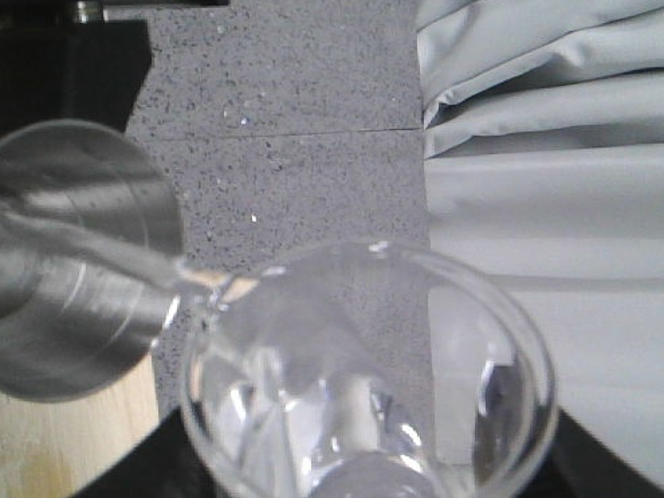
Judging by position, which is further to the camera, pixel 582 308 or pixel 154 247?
pixel 582 308

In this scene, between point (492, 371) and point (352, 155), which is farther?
point (352, 155)

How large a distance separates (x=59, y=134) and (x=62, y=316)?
0.04 metres

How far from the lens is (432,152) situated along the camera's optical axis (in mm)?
575

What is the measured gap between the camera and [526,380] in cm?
9.4

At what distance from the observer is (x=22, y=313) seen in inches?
4.96

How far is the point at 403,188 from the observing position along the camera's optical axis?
21.60 inches

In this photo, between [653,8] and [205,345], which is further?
[653,8]

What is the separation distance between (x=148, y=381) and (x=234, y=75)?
0.18 metres

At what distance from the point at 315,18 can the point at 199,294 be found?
1.191 feet

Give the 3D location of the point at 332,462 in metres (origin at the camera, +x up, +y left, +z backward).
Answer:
(-0.041, 0.000, -0.128)

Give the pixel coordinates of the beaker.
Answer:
[373,399]

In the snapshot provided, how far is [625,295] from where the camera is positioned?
0.54 metres

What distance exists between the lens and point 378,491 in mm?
126

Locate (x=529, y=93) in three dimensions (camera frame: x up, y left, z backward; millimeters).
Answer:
(123, -156, -511)

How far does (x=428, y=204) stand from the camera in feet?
1.92

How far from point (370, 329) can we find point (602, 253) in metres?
0.48

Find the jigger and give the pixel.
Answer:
(58, 265)

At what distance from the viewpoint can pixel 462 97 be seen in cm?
54.2
